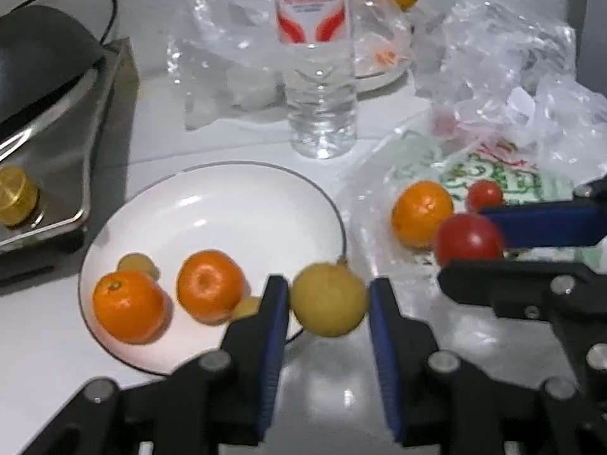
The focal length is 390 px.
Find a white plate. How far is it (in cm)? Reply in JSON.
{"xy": [266, 216], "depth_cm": 28.1}
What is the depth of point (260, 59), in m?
0.34
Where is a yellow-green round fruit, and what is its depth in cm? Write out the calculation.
Position in the image: (326, 293)
Edge pixels: (329, 263), (329, 336)
Apparent size = 336 − 263 = 73 px
Real size ≈ 2.3 cm
Distance from the camera = focal length × real size ÷ apparent size = 390 × 2.3 ÷ 73 = 12.3 cm
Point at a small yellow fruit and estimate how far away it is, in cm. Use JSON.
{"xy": [130, 259], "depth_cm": 22.6}
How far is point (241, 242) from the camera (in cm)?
26.7
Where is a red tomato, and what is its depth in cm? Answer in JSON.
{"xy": [466, 236], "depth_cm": 13.2}
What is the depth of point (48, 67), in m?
0.31
